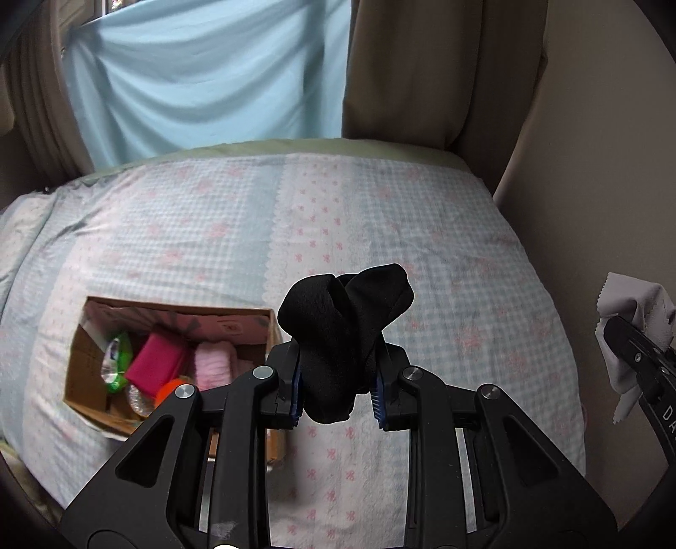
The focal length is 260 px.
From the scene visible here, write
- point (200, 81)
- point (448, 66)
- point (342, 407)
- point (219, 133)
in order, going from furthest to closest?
1. point (219, 133)
2. point (200, 81)
3. point (448, 66)
4. point (342, 407)

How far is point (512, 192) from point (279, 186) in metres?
0.699

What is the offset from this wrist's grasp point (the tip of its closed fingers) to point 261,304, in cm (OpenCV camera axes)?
(-11.7, 3.2, 24.9)

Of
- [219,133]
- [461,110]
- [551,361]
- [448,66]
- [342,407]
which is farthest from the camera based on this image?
[219,133]

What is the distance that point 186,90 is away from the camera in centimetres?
67.4

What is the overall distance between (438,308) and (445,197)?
303 mm

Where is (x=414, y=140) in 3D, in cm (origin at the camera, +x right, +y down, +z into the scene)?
(22.8, -35.9, 70.2)

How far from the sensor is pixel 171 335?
28.6 cm

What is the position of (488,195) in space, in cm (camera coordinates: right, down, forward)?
(39.0, -16.7, 58.1)

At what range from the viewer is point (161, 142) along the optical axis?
2.651 feet

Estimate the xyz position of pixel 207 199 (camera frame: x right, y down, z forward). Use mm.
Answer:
(-292, -134, 519)

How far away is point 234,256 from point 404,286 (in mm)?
382

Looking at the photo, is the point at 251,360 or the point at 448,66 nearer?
the point at 251,360

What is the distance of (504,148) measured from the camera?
2.113 ft

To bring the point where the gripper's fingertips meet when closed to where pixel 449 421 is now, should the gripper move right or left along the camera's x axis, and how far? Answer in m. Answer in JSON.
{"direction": "right", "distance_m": 0.030}

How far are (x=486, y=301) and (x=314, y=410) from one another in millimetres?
401

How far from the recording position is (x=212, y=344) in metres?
0.294

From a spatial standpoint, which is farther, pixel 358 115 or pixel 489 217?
pixel 358 115

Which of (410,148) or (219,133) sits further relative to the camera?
(219,133)

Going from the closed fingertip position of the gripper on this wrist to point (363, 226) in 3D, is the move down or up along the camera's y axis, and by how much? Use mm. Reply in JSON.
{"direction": "up", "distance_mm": 97}

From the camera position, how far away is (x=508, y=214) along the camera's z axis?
70.8 centimetres

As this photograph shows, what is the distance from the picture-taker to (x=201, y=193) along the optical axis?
533 millimetres

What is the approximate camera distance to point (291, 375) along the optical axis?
0.265 ft

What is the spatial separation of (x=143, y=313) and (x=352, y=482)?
1.125ft

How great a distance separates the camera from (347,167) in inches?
23.90

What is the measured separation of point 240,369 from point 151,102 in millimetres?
1030

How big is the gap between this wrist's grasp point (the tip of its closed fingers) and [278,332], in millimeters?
169
